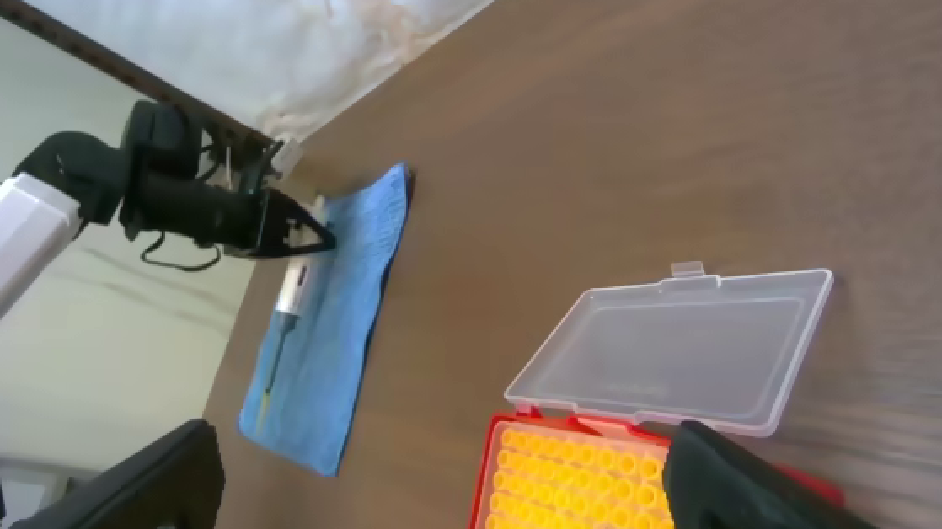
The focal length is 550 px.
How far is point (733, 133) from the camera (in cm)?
27.5
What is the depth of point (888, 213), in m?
0.21
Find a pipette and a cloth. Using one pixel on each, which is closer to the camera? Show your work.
Pipette: at (292, 288), depth ~ 62.0 cm
Cloth: at (334, 347), depth ~ 55.9 cm
Comparison: 55.9 < 62.0
Closer to the camera: cloth
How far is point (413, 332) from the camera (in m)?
0.45
